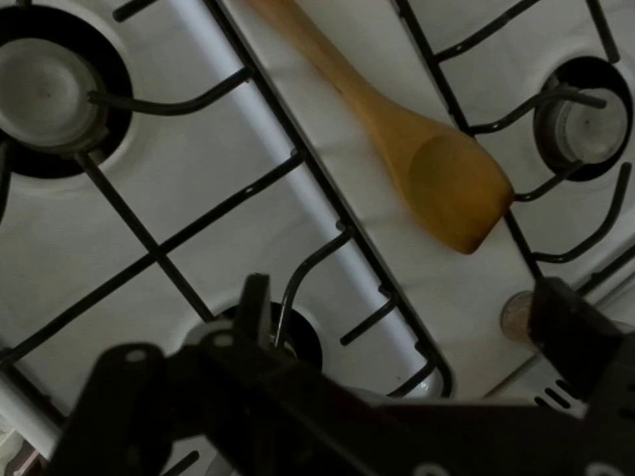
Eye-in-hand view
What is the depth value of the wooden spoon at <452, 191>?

around 34.0 cm

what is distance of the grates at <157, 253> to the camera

around 27.7 cm

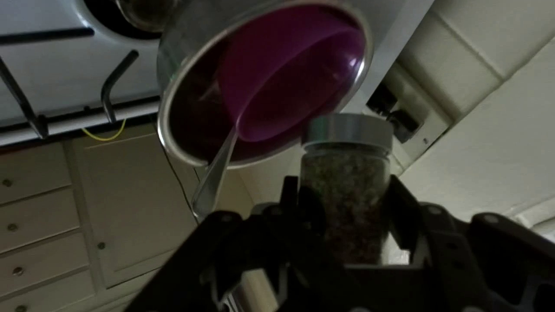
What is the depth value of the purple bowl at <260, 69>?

around 19.4 cm

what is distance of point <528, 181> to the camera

around 31.6 cm

